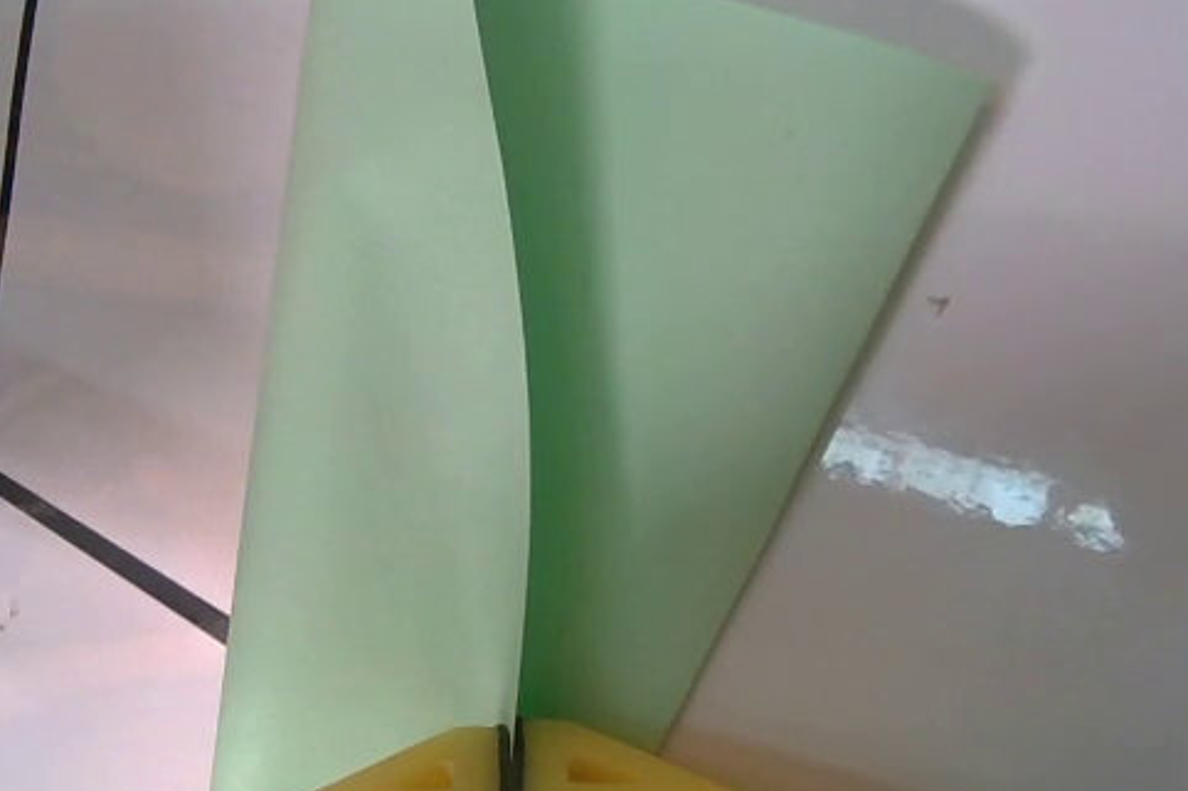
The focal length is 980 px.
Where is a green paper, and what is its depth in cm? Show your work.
Pixel: (725, 171)
Edges: (539, 714), (732, 3)
Apparent span = √((732 - 539)² + (714 - 3)²) = 737 px
Actual span ≈ 6.5 cm
Depth = focal length · actual span / apparent span = 980 · 6.5 / 737 = 8.6 cm
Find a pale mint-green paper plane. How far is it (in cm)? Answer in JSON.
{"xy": [605, 213], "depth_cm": 8.6}
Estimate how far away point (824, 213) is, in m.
0.079
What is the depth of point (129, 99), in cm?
13.8
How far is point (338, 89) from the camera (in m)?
0.097
